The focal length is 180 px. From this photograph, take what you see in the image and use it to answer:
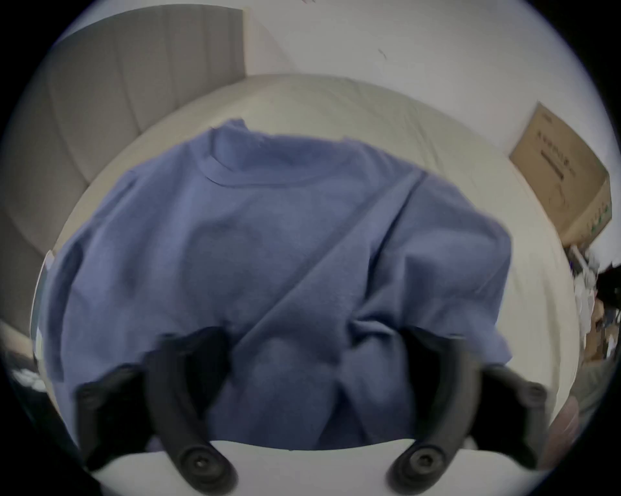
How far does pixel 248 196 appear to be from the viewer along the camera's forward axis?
0.180 metres

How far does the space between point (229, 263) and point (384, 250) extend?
13.1cm

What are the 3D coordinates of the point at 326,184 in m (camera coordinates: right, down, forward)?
(0.017, -0.071, 0.193)

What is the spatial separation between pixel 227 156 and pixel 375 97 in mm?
529

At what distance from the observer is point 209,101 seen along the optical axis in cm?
34.9

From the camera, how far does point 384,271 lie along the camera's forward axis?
5.55 inches

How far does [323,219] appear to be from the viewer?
16.7cm

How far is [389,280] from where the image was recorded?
0.444 ft

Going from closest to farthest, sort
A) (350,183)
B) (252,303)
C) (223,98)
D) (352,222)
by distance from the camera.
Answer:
1. (252,303)
2. (352,222)
3. (350,183)
4. (223,98)

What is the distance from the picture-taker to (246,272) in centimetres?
13.9

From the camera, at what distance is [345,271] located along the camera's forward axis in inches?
5.28

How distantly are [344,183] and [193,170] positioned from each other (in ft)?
0.637

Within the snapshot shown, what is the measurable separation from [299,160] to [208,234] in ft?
0.443

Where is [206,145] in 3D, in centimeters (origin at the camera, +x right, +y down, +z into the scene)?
(-15.2, -15.1, 21.3)

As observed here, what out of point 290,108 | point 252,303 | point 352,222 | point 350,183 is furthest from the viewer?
point 290,108

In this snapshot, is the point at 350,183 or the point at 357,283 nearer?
the point at 357,283

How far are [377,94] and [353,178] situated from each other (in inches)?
21.87

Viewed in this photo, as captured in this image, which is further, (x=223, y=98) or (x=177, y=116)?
(x=223, y=98)

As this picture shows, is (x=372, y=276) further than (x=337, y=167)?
No

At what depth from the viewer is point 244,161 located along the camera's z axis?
8.07 inches

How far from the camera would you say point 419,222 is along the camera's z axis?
0.545 feet

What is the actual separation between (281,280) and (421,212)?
0.159 m

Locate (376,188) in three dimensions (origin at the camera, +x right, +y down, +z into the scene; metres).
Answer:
(0.074, -0.069, 0.193)
